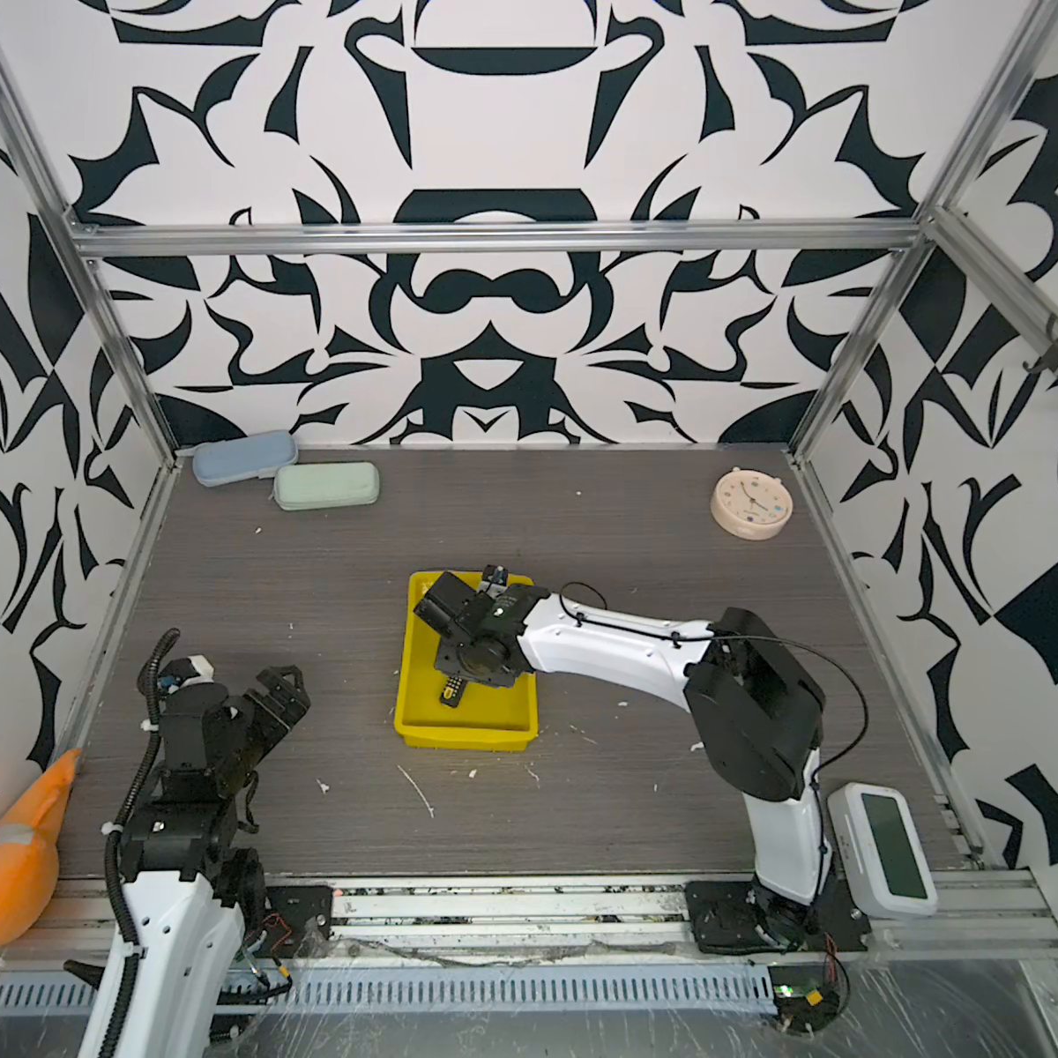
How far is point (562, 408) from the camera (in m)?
1.225
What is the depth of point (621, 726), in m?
0.908
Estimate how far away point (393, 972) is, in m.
0.725
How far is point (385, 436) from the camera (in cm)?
126.8
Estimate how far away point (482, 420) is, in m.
1.245
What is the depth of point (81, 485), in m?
1.025
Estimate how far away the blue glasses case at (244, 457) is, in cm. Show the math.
Opposite edges: (191, 468), (296, 446)
Real span: about 18.4 cm
Span in pixels = sqrt((296 - 191)^2 + (468 - 446)^2) = 107 px
Focal length: about 670 px
Distance = focal length * real span / span in pixels = 670 * 18.4 / 107 = 115.2 cm
